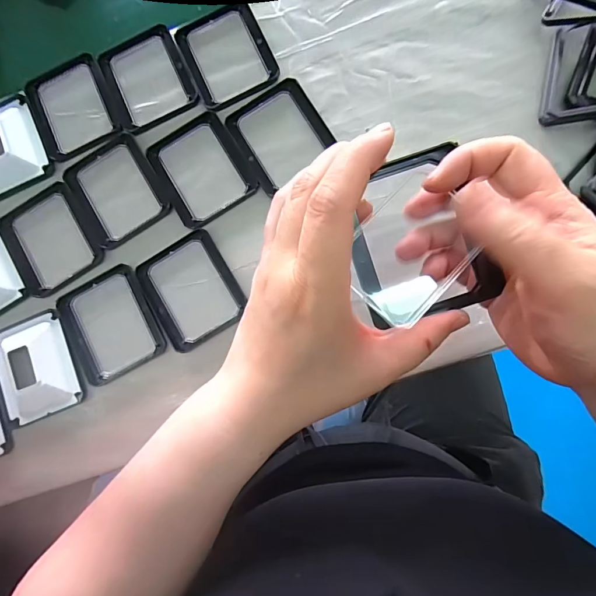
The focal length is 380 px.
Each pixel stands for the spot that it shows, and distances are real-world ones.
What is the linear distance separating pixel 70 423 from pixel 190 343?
116mm

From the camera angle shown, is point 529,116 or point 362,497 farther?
point 529,116

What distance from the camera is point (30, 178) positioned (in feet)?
1.078

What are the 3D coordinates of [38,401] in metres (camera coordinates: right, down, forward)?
(-0.204, 0.081, 0.302)

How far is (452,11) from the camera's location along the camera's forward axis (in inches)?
12.29

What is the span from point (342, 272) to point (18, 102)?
367mm

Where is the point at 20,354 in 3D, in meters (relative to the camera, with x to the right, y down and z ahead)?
(-0.219, 0.045, 0.304)

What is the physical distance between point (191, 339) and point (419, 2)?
0.330 m

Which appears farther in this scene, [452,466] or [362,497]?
[452,466]

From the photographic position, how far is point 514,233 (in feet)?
0.487

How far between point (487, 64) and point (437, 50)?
0.133ft

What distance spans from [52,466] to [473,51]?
1.539 feet

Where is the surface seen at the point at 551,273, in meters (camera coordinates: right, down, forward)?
(0.095, -0.009, 0.144)

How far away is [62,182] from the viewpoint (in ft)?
1.072

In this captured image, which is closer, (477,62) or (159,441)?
(159,441)

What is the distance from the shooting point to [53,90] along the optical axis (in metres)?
0.343

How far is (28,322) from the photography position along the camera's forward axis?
0.313 m

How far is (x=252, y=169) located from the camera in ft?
1.020

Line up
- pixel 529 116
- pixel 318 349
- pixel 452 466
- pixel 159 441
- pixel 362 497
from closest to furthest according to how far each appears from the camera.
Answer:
pixel 318 349, pixel 159 441, pixel 362 497, pixel 529 116, pixel 452 466

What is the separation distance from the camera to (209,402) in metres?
0.191

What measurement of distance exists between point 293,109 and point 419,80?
102 millimetres

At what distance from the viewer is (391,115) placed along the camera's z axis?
306mm

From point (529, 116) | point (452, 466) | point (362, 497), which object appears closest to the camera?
point (362, 497)
